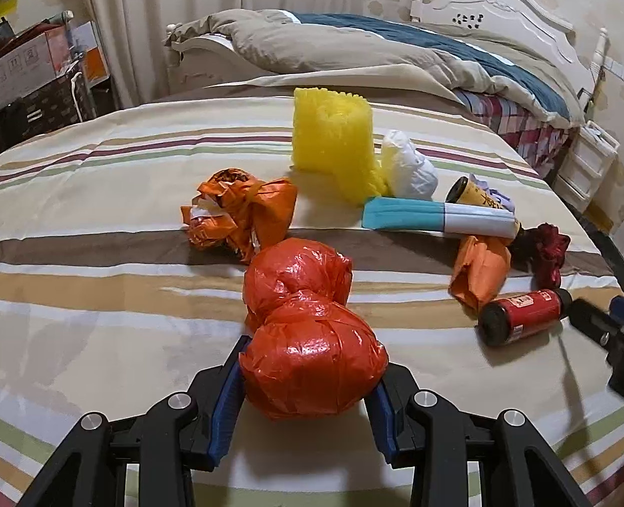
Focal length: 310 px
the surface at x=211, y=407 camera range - 72 mm
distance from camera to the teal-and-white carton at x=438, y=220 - 169 mm
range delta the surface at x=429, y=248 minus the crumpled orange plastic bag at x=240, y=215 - 28 mm
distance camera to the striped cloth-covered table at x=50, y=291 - 137 mm
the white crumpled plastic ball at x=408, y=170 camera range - 187 mm
